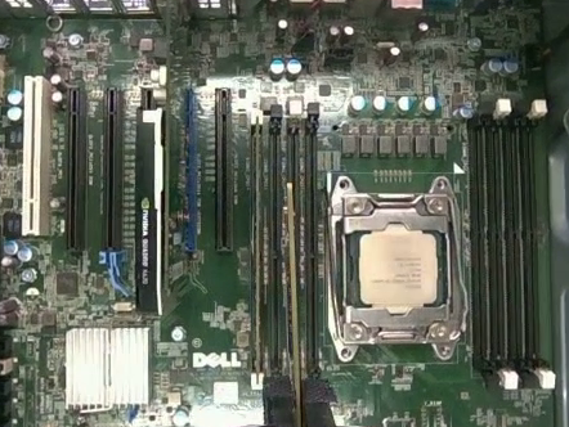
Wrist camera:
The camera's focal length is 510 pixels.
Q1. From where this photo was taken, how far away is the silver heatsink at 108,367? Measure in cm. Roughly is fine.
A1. approximately 27 centimeters

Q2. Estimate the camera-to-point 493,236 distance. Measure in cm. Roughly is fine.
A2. approximately 29 centimeters

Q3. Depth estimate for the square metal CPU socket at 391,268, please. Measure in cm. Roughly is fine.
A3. approximately 28 centimeters

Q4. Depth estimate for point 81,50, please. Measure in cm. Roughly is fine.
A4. approximately 28 centimeters

